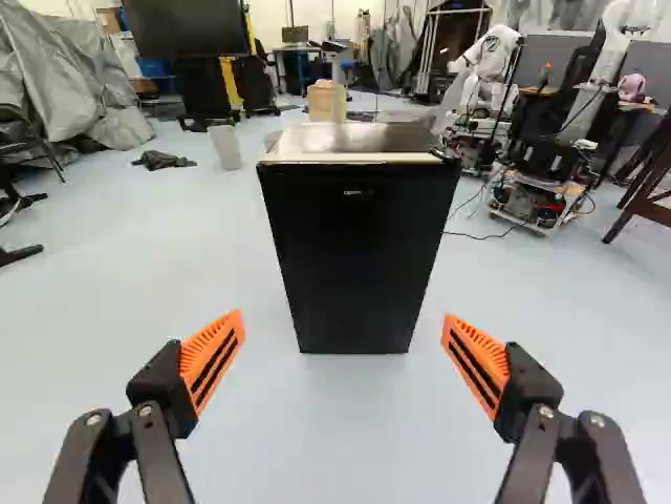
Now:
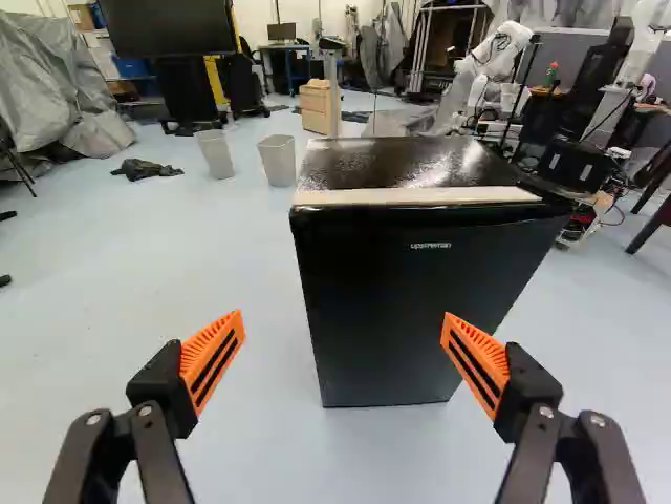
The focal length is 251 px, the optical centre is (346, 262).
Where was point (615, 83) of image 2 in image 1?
[589, 81]
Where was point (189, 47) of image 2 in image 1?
[206, 49]
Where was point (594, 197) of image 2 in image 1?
[564, 186]
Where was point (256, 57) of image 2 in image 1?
[270, 58]
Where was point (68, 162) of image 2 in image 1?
[93, 153]
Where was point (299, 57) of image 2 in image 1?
[311, 59]
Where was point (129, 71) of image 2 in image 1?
[150, 71]
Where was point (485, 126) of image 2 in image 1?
[476, 123]
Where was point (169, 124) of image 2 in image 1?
[186, 121]
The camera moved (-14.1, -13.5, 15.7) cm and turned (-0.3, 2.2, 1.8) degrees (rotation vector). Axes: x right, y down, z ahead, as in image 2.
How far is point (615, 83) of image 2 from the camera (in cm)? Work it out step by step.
Same point in image 1: (589, 81)
Lens distortion: too large to triangulate
Depth ≈ 130.7 cm
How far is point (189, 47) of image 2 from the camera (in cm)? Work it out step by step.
Same point in image 1: (206, 49)
Lens distortion: small
With the camera's turn undone = (206, 49) rotated by (0.3, -2.2, -1.8) degrees = (186, 47)
Disparity in x = 186 - 189 = -3 px, too small to triangulate
Depth ≈ 295.3 cm
